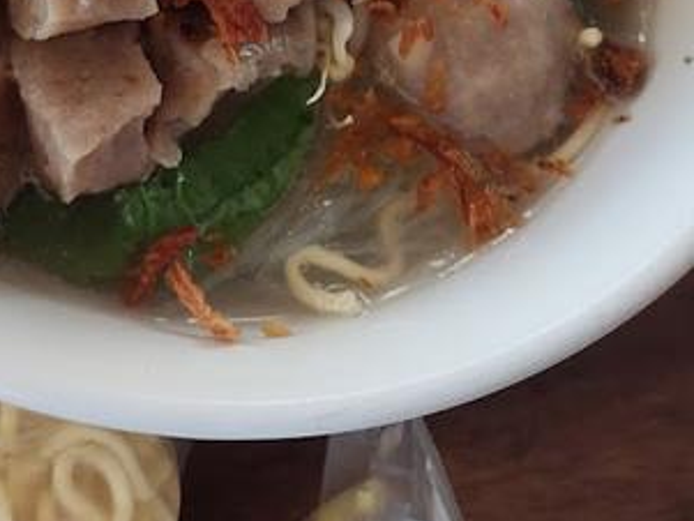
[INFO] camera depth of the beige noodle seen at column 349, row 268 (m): 0.49
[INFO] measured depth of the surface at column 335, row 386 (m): 0.44
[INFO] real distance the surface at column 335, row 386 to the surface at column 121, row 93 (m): 0.06
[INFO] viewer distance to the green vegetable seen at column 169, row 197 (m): 0.47
